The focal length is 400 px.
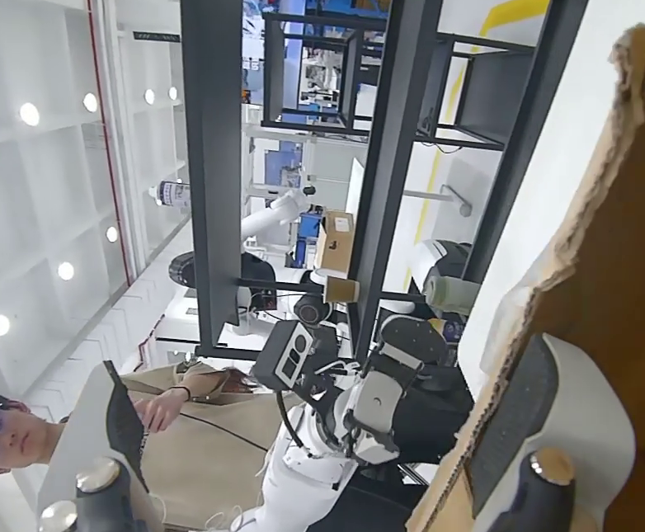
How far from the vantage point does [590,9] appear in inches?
17.16

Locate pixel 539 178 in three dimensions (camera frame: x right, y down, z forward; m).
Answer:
(0.270, -0.108, 0.504)

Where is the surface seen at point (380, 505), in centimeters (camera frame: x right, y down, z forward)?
(11.6, 50.0, 77.8)

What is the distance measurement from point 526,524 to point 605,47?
50.4cm

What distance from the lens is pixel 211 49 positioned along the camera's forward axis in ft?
2.087

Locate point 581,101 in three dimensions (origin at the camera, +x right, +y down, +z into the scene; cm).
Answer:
(28.0, -17.8, 43.6)

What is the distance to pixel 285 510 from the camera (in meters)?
0.511

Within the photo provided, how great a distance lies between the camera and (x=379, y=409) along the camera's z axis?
354 millimetres

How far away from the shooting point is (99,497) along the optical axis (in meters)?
0.069

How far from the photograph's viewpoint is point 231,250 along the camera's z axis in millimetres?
880

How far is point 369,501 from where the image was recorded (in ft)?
2.551

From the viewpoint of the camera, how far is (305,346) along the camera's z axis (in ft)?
1.289

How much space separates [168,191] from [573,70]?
0.608m

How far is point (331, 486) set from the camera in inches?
19.41
